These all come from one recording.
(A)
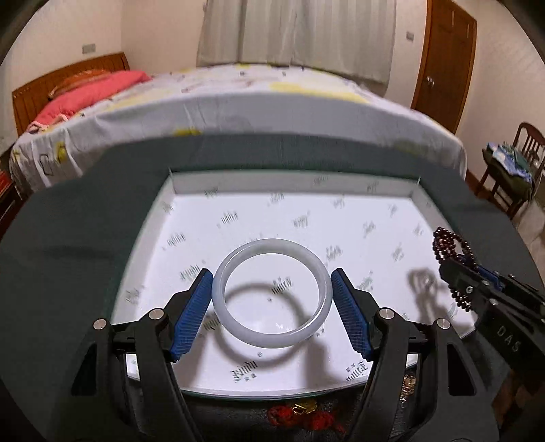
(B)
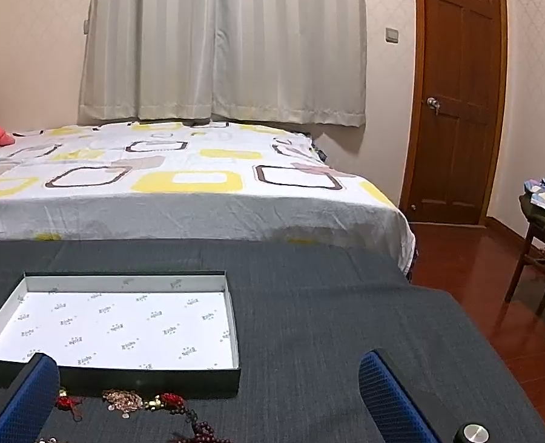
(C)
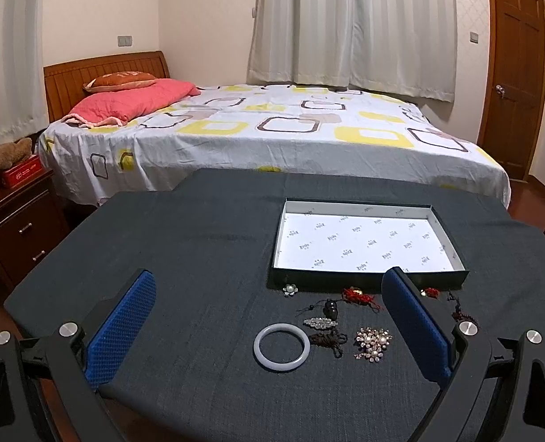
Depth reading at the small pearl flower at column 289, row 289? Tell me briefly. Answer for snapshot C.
Close to 40.0 cm.
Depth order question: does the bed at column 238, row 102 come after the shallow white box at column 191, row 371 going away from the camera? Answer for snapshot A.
Yes
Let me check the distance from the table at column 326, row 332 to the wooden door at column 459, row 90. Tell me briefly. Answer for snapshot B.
It's about 239.9 cm.
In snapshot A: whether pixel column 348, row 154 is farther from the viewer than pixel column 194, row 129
No
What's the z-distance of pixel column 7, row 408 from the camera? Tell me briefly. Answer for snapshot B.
That's 6.5 cm.
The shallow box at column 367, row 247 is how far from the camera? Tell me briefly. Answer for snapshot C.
48.2 cm from the camera.
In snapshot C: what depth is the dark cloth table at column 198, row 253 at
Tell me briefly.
Its depth is about 47.1 cm.
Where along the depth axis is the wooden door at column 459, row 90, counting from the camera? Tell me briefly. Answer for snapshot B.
Around 223.6 cm.
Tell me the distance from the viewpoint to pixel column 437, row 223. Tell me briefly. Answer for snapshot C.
49.6 cm, roughly.
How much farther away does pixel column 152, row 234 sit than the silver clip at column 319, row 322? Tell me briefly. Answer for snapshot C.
Pixel column 152, row 234 is 16.3 cm farther back.
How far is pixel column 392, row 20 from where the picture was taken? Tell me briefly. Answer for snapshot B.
Maybe 203.9 cm.
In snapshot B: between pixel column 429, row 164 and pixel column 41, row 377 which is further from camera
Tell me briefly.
Pixel column 429, row 164 lies farther out.
